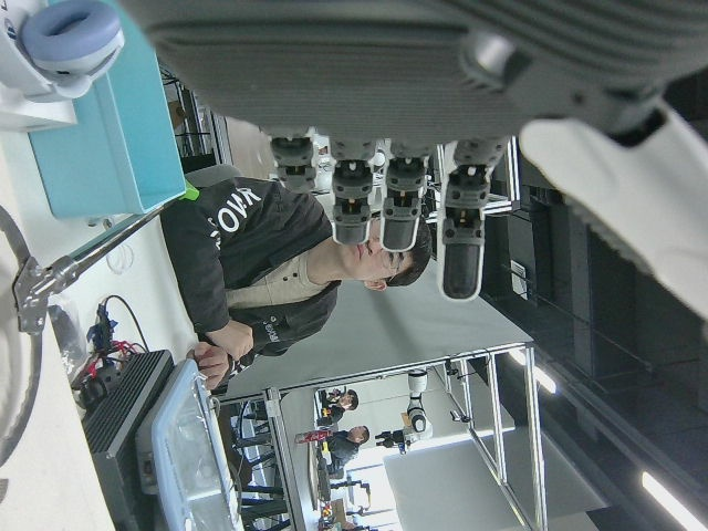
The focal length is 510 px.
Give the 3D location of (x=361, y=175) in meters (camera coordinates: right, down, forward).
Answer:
(0.002, -0.035, 0.204)

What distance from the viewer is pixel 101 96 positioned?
0.557 m

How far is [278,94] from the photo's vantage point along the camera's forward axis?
0.084m

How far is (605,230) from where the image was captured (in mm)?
86

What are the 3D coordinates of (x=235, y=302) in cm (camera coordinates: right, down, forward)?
(-29.6, 9.6, 125.3)

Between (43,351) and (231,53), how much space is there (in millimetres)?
371

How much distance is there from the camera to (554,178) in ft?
0.284

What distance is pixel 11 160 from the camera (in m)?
0.525

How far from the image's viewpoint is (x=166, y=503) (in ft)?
1.751

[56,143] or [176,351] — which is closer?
[56,143]

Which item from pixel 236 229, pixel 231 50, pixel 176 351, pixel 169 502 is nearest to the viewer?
pixel 231 50

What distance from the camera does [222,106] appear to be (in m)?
0.088

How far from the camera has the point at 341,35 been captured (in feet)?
0.233

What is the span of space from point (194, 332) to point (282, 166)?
94.7 cm

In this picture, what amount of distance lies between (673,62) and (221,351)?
3.590 feet

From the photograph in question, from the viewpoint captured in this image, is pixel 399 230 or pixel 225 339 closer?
pixel 399 230

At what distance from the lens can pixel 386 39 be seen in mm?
71

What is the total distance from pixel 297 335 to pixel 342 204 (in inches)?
44.62

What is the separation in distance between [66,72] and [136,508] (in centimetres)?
42.5

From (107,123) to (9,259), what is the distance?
0.878ft

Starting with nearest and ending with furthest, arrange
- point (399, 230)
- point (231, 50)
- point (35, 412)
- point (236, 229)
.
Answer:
1. point (231, 50)
2. point (399, 230)
3. point (35, 412)
4. point (236, 229)

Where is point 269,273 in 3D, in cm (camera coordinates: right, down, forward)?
(-21.1, 2.6, 124.8)

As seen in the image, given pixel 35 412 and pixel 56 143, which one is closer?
pixel 35 412
